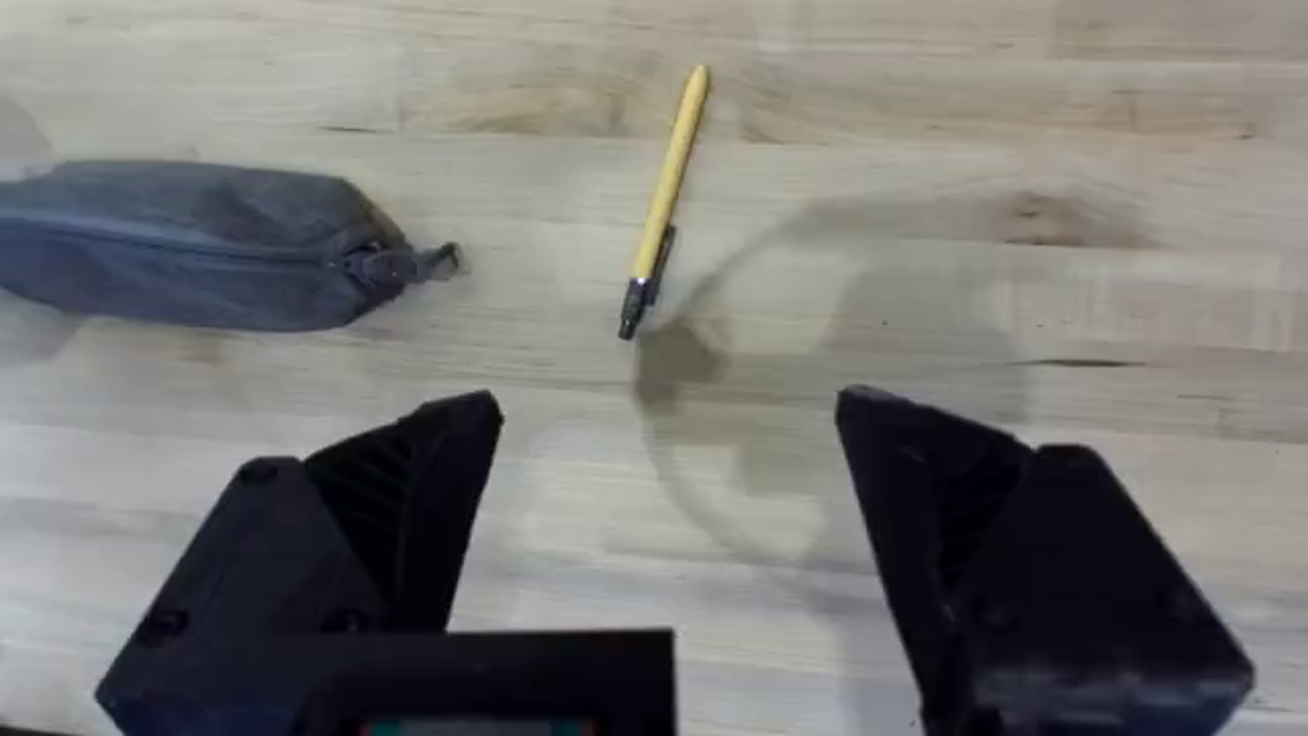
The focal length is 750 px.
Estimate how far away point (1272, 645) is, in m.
0.378
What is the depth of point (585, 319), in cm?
40.4
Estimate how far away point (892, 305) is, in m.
0.385
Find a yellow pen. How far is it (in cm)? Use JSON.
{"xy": [669, 203], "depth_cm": 38.7}
